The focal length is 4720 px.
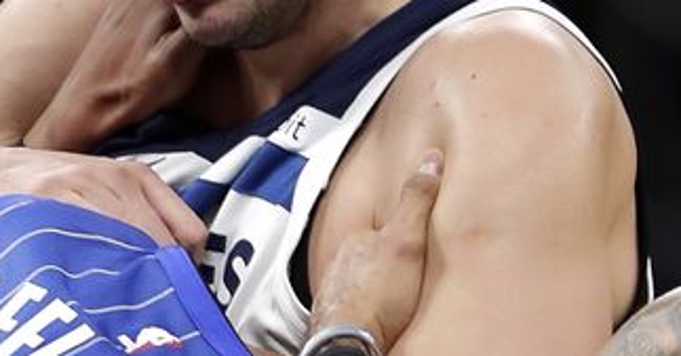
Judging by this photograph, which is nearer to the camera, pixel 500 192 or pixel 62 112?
pixel 500 192

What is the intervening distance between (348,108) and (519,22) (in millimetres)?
244

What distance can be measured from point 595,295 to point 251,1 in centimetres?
77

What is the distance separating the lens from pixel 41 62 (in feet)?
21.4

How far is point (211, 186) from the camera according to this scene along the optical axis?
585 centimetres

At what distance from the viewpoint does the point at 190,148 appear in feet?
20.0

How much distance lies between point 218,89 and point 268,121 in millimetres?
323

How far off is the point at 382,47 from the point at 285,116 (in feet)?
0.56

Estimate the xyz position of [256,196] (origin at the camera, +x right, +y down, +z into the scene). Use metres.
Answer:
(-0.10, 0.02, 5.71)

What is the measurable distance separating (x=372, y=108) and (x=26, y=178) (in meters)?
0.43

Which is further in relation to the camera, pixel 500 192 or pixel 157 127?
pixel 157 127

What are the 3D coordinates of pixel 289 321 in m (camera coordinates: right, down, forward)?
(-0.06, 0.17, 5.52)

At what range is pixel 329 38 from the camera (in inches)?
235

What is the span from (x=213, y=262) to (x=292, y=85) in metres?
0.42

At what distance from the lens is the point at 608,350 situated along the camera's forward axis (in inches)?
188

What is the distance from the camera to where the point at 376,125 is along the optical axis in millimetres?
5660

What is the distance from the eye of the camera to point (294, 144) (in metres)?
5.76

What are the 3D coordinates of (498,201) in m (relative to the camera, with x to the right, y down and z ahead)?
(0.17, 0.03, 5.20)

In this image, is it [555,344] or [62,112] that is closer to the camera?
[555,344]

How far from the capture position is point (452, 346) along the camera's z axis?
200 inches

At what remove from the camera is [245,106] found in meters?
6.16
